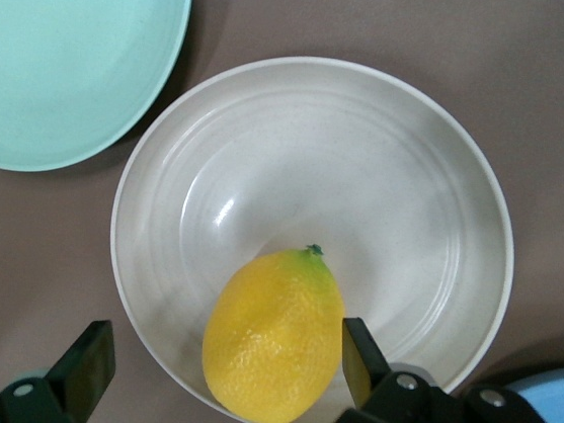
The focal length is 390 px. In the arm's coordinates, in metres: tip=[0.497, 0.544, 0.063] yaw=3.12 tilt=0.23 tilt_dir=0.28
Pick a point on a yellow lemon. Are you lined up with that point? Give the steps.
Yellow lemon: pixel (275, 332)
Going straight down, the gripper lands at: (229, 322)
Gap right in the image ≈ 0.020 m
Gap up in the image ≈ -0.001 m
Image right, in the arm's axes = (cos(yaw), sin(yaw)) = (cos(3.12), sin(3.12)) = (-1.000, 0.022)
Image up, in the arm's axes = (-sin(yaw), cos(yaw)) = (-0.022, -1.000)
Move = gap right * image right + gap up * image up = 0.020 * (-1.000, 0.022) + (-0.001) * (-0.022, -1.000) = (-0.020, 0.001) m
Target = tip + move = (0.497, 0.544) + (-0.020, 0.001) = (0.477, 0.545) m
Distance to move = sqrt((-0.020)^2 + 0.001^2) = 0.02002 m
Lined up (within 0.02 m)? 0.02002 >= 0.02, so no
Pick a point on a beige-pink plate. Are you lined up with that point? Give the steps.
Beige-pink plate: pixel (332, 141)
Going straight down, the gripper lands at: (229, 322)
Gap right in the image ≈ 0.039 m
Gap up in the image ≈ 0.073 m
Image right, in the arm's axes = (cos(yaw), sin(yaw)) = (cos(3.12), sin(3.12)) = (-1.000, 0.022)
Image up, in the arm's axes = (-sin(yaw), cos(yaw)) = (-0.022, -1.000)
Move = gap right * image right + gap up * image up = 0.039 * (-1.000, 0.022) + 0.073 * (-0.022, -1.000) = (-0.041, -0.072) m
Target = tip + move = (0.497, 0.544) + (-0.041, -0.072) = (0.456, 0.472) m
Distance to move = sqrt((-0.041)^2 + (-0.072)^2) = 0.083 m
Lined up (within 0.02 m)? 0.083 >= 0.02, so no
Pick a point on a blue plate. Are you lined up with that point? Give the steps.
Blue plate: pixel (548, 401)
Going straight down, the gripper lands at: (229, 322)
Gap right in the image ≈ 0.141 m
Gap up in the image ≈ -0.046 m
Image right, in the arm's axes = (cos(yaw), sin(yaw)) = (cos(3.12), sin(3.12)) = (-1.000, 0.022)
Image up, in the arm's axes = (-sin(yaw), cos(yaw)) = (-0.022, -1.000)
Move = gap right * image right + gap up * image up = 0.141 * (-1.000, 0.022) + (-0.046) * (-0.022, -1.000) = (-0.140, 0.049) m
Target = tip + move = (0.497, 0.544) + (-0.140, 0.049) = (0.357, 0.593) m
Distance to move = sqrt((-0.140)^2 + 0.049^2) = 0.148 m
Lined up (within 0.02 m)? 0.148 >= 0.02, so no
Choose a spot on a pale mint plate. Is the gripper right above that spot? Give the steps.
Pale mint plate: pixel (38, 38)
Going straight down, the gripper lands at: (229, 322)
Gap right in the image ≈ -0.125 m
Gap up in the image ≈ 0.129 m
Image right, in the arm's axes = (cos(yaw), sin(yaw)) = (cos(3.12), sin(3.12)) = (-1.000, 0.022)
Image up, in the arm's axes = (-sin(yaw), cos(yaw)) = (-0.022, -1.000)
Move = gap right * image right + gap up * image up = -0.125 * (-1.000, 0.022) + 0.129 * (-0.022, -1.000) = (0.122, -0.132) m
Target = tip + move = (0.497, 0.544) + (0.122, -0.132) = (0.619, 0.412) m
Distance to move = sqrt(0.122^2 + (-0.132)^2) = 0.180 m
Lined up (within 0.02 m)? 0.180 >= 0.02, so no
